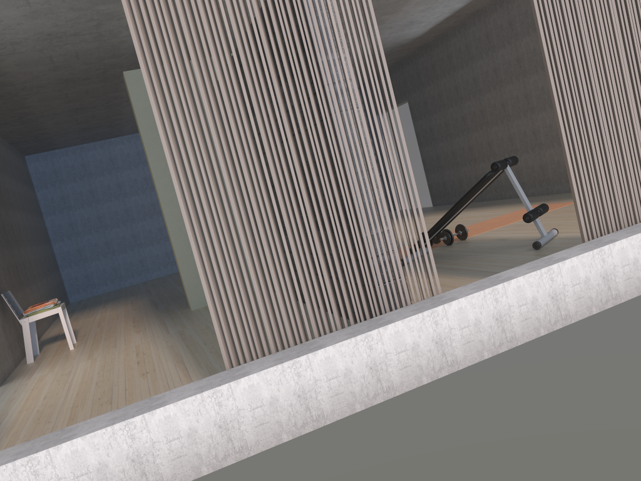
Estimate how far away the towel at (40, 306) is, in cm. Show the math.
Endpoints: (23, 312), (58, 301)
Physical size ≈ 35.7 cm
Size in the image = √((58 − 23)² + (312 − 301)²) = 37 px
Focal length ≈ 560 px
Depth = focal length × physical size ÷ size in the image = 560 × 35.7 ÷ 37 = 540.3 cm
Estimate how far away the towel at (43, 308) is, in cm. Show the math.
Endpoints: (23, 313), (59, 301)
Physical size ≈ 37.7 cm
Size in the image = √((59 − 23)² + (313 − 301)²) = 38 px
Depth = focal length × physical size ÷ size in the image = 560 × 37.7 ÷ 38 = 555.6 cm
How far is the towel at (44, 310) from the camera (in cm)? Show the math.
Endpoints: (24, 315), (59, 305)
Physical size ≈ 36.1 cm
Size in the image = √((59 − 24)² + (315 − 305)²) = 36 px
Depth = focal length × physical size ÷ size in the image = 560 × 36.1 ÷ 36 = 561.6 cm
